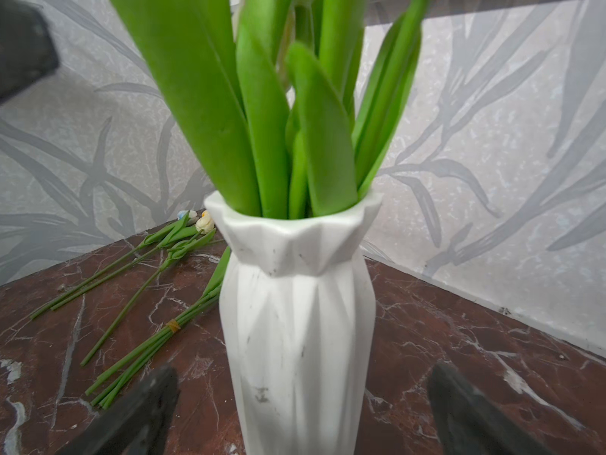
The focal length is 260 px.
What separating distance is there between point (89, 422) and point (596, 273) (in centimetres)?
60.3

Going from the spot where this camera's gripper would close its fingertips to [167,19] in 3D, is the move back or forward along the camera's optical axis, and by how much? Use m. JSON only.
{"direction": "back", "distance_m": 0.036}

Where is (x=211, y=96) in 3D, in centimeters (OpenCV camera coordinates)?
(-2.5, -3.3, 6.9)

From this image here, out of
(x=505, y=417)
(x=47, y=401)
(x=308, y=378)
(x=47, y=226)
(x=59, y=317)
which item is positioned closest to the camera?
(x=505, y=417)

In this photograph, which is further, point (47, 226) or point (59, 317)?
point (47, 226)

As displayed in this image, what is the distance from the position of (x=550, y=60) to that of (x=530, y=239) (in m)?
0.21

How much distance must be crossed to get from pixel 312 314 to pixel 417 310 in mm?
329

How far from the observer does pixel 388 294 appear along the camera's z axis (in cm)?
40.2

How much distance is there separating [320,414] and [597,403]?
0.34 m

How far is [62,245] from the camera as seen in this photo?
0.54 metres

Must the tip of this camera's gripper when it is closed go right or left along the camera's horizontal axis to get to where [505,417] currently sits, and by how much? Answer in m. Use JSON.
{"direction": "right", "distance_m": 0.055}

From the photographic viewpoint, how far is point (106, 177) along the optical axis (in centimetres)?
56.9

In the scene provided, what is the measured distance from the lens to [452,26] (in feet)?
1.10

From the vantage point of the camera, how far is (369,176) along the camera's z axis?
0.319 ft

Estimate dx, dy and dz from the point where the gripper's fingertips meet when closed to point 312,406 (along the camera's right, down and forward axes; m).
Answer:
(0.007, 0.026, 0.023)

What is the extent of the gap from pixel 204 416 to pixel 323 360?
0.22 m

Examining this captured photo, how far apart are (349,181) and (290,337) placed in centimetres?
6.1

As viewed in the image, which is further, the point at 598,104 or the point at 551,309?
the point at 551,309

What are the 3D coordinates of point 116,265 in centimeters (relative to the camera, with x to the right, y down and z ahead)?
(-34.5, 6.6, 46.8)

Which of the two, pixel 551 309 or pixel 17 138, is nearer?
pixel 551 309

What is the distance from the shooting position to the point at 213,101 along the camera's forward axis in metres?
0.07

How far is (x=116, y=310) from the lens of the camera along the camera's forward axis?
37.8cm

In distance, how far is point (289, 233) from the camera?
83 millimetres

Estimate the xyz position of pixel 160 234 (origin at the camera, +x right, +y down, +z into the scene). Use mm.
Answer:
(-304, 14, 540)

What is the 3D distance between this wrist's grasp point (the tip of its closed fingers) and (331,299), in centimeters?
2.9

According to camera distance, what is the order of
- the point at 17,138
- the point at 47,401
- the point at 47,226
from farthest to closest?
the point at 47,226 → the point at 17,138 → the point at 47,401

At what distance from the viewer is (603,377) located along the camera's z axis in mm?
292
